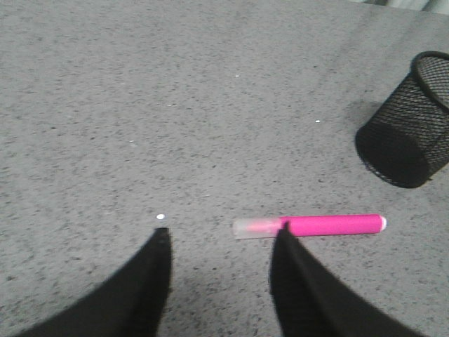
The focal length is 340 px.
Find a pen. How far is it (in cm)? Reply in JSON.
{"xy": [309, 226], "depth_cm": 26.9}
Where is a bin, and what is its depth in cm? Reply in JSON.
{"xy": [409, 126], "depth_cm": 29.6}
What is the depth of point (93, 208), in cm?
24.7
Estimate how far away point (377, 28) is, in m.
0.53
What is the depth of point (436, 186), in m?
0.35
